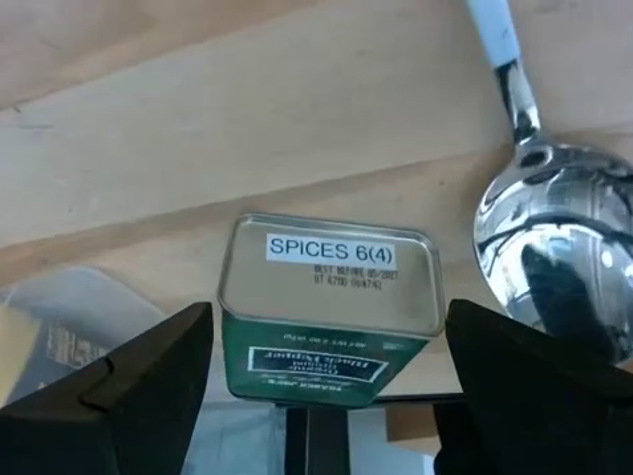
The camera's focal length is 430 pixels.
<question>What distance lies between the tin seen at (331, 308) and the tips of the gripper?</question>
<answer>0.3 centimeters</answer>
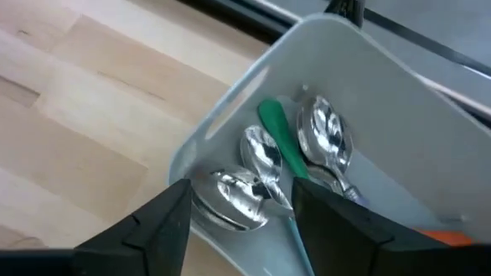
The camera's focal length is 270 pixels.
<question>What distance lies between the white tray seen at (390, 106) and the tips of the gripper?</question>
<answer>13.2 centimeters</answer>
